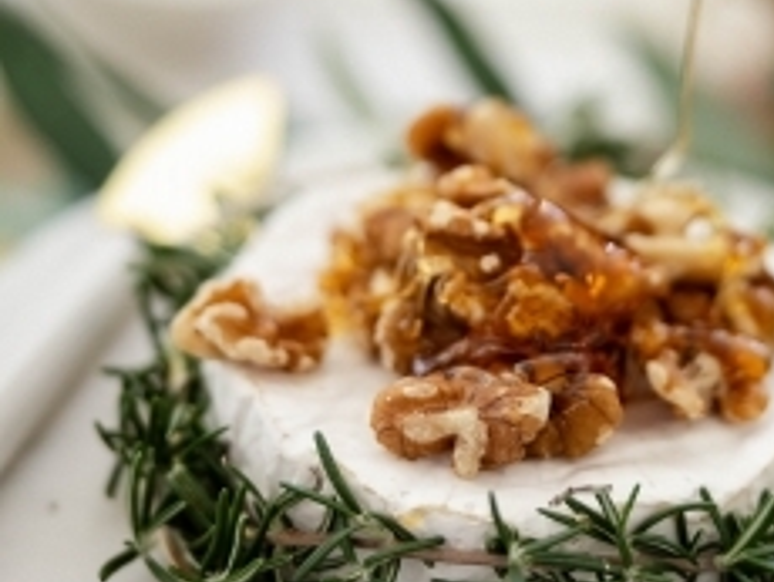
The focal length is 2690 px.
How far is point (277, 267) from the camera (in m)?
0.494
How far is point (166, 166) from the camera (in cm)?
57.3
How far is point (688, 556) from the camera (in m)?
0.436
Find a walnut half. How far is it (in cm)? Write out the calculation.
Location: (462, 418)
Endpoints: (371, 418), (546, 415)
Apparent span = sqrt((546 - 371)^2 + (418 - 415)^2) = 175 px
True span: about 2.9 cm
Distance = focal length * true span / apparent span = 2690 * 2.9 / 175 = 44.6 cm
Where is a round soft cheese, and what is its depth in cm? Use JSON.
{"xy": [523, 486], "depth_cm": 44.2}
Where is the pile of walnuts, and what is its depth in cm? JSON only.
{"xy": [526, 297], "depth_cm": 45.3}
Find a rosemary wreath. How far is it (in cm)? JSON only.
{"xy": [590, 556], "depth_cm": 43.2}
